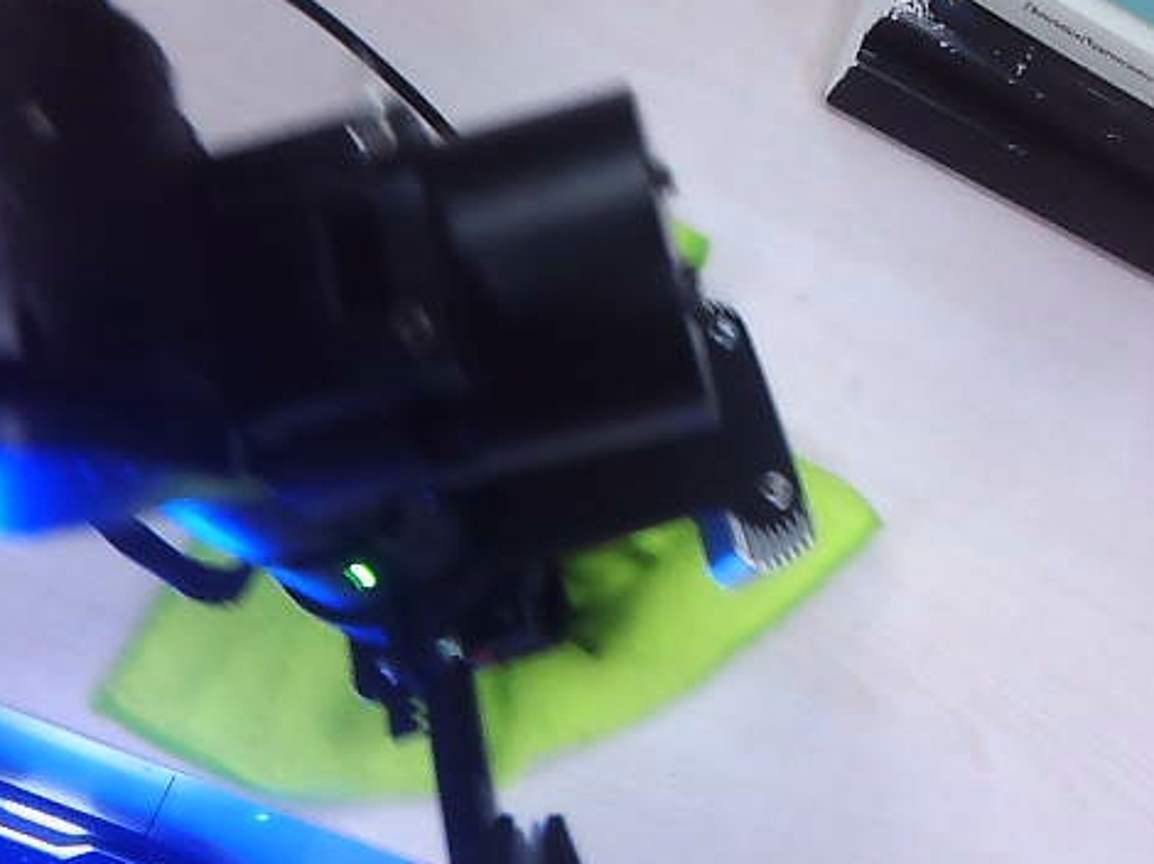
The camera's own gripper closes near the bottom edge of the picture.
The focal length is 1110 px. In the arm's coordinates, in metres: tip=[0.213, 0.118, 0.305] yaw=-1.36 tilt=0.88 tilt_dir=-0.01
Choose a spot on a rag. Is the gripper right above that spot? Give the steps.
Rag: at (251, 698)
Going straight down, the gripper lands at: (387, 765)
Offset right in the image: about -0.043 m
Offset up in the image: about 0.018 m
Image right, in the arm's axes = (cos(yaw), sin(yaw)) = (cos(-1.36), sin(-1.36)) = (0.209, -0.978)
Image up, in the arm's axes = (-sin(yaw), cos(yaw)) = (0.978, 0.209)
Move = offset right * image right + offset up * image up = -0.043 * (0.209, -0.978) + 0.018 * (0.978, 0.209) = (0.009, 0.046) m
Goal = tip + move = (0.213, 0.118) + (0.009, 0.046) = (0.222, 0.164) m
Distance to move = sqrt(0.009^2 + 0.046^2) = 0.047 m
Lined up (within 0.02 m)? 0.047 >= 0.02, so no
